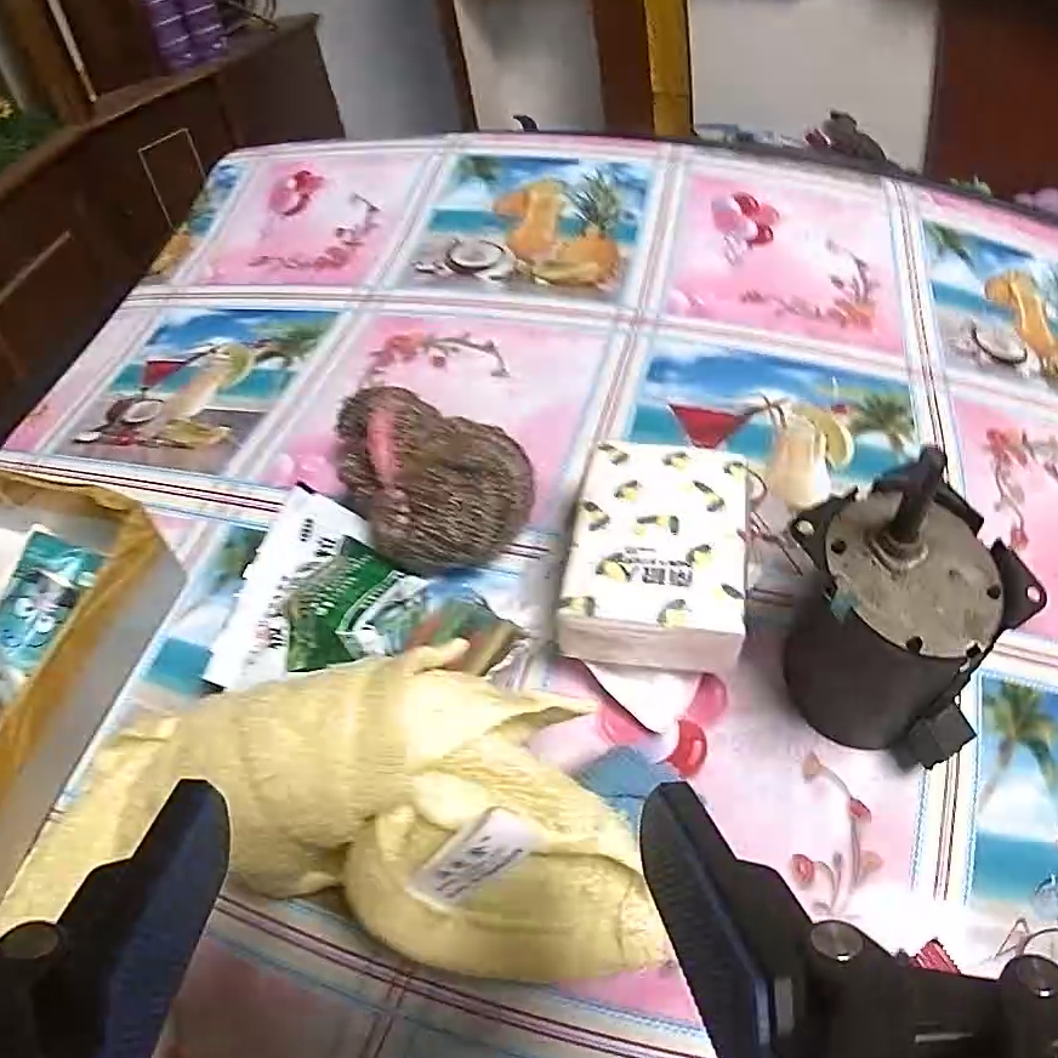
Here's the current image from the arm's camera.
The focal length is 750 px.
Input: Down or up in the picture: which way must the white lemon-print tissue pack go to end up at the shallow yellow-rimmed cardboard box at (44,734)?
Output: down
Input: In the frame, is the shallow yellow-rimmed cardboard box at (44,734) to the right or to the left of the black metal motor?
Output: left
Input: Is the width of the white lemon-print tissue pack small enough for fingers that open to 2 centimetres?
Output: no
